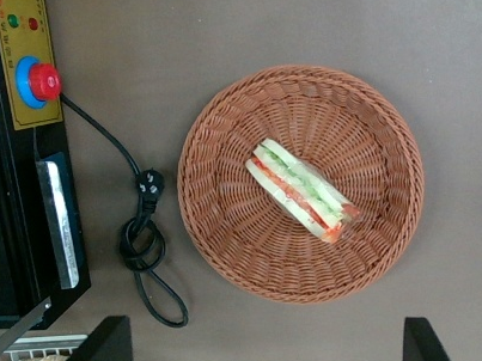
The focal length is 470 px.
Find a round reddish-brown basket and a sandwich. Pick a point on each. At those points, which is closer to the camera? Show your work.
Round reddish-brown basket: pixel (219, 228), depth: about 59.8 cm
Sandwich: pixel (301, 189), depth: about 51.4 cm
Compare the depths: 51.4 < 59.8
Answer: sandwich
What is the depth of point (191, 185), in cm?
56.2
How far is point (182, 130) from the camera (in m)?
0.596
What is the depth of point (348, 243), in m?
0.606
